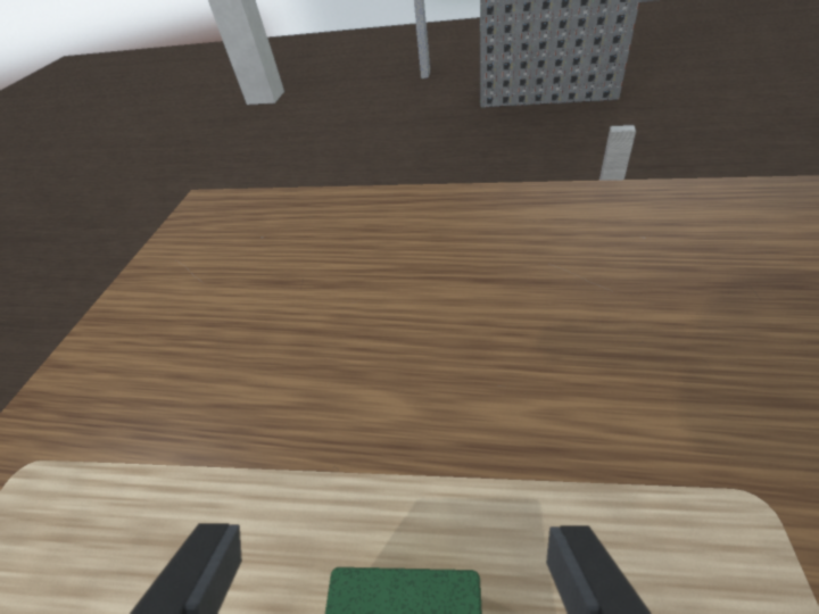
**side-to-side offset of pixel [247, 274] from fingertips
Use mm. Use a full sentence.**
The lateral offset of pixel [247, 274] from the gripper fingertips is 124 millimeters to the left.

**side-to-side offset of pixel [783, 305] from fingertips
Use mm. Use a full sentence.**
The lateral offset of pixel [783, 305] from the gripper fingertips is 240 millimeters to the right.

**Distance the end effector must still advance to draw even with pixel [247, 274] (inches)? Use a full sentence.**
To be level with pixel [247, 274], the gripper must still advance 11.0 inches.

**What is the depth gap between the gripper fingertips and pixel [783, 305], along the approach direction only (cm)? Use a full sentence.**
Along where the gripper points, the separation between its tips and pixel [783, 305] is 18.3 centimeters.

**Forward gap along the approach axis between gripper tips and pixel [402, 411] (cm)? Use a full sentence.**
Along where the gripper points, the separation between its tips and pixel [402, 411] is 15.7 centimeters.

